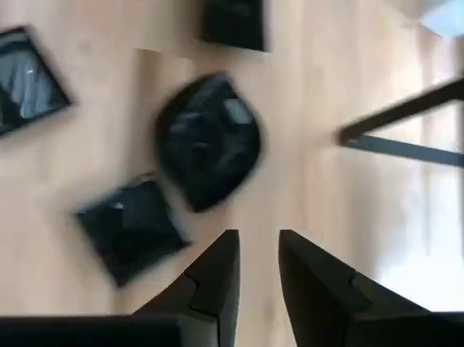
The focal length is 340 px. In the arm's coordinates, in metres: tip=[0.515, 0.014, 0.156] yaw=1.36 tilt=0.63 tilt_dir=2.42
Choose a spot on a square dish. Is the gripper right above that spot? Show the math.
Square dish: pixel (132, 235)
Where the gripper would land: (178, 245)
Gap right in the picture ≈ -0.033 m
Gap up in the picture ≈ 0.006 m
Picture right, in the arm's axes = (cos(yaw), sin(yaw)) = (cos(1.36), sin(1.36)) = (0.209, 0.978)
Picture up, in the arm's axes = (-sin(yaw), cos(yaw)) = (-0.978, 0.209)
Move = gap right × picture right + gap up × picture up = -0.033 × (0.209, 0.978) + 0.006 × (-0.978, 0.209) = (-0.013, -0.031) m
New position = tip + move = (0.515, 0.014) + (-0.013, -0.031) = (0.502, -0.017) m
Length of the move = √((-0.013)² + (-0.031)²) = 0.034 m
Lined up (within 0.02 m)? 0.034 ≥ 0.02, so no
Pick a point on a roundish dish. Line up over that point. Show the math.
Roundish dish: pixel (208, 139)
Where the gripper would land: (178, 245)
Gap right in the picture ≈ 0.015 m
Gap up in the picture ≈ 0.077 m
Picture right, in the arm's axes = (cos(yaw), sin(yaw)) = (cos(1.36), sin(1.36)) = (0.209, 0.978)
Picture up, in the arm's axes = (-sin(yaw), cos(yaw)) = (-0.978, 0.209)
Move = gap right × picture right + gap up × picture up = 0.015 × (0.209, 0.978) + 0.077 × (-0.978, 0.209) = (-0.072, 0.031) m
New position = tip + move = (0.515, 0.014) + (-0.072, 0.031) = (0.443, 0.045) m
Length of the move = √((-0.072)² + 0.031²) = 0.078 m
Already lined up (within 0.02 m)? 0.078 ≥ 0.02, so no
